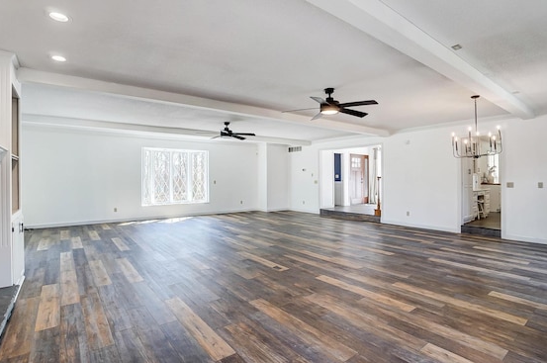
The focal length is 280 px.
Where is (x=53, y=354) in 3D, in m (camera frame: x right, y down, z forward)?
(-1.62, 1.27, 2.06)

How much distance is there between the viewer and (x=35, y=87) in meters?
4.07

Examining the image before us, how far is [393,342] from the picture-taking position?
89.6 inches

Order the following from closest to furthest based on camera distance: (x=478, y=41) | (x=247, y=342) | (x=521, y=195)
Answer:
(x=247, y=342) → (x=478, y=41) → (x=521, y=195)

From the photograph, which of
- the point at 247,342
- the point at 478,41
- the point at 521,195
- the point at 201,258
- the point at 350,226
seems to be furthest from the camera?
the point at 350,226

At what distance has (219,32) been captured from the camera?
261 centimetres

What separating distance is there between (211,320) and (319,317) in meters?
1.00

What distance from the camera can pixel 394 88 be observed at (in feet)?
14.0

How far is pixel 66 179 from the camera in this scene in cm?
730

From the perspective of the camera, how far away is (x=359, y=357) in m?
2.09

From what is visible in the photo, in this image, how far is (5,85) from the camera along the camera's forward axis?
298 cm

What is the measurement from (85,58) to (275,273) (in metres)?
3.49

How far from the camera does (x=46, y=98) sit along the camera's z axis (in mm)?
4672

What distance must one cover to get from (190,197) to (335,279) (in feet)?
22.8

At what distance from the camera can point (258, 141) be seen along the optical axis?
9.79 m

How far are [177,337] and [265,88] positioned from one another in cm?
338

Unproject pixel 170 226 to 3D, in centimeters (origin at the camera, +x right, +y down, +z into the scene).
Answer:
(-269, 118, 735)

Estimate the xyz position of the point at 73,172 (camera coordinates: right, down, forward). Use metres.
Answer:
(-5.33, -0.24, 7.40)

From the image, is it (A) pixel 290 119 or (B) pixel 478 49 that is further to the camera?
(A) pixel 290 119

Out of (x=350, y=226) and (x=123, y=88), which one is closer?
(x=123, y=88)

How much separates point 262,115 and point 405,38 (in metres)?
3.38

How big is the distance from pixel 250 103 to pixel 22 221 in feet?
12.6

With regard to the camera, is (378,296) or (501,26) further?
(378,296)
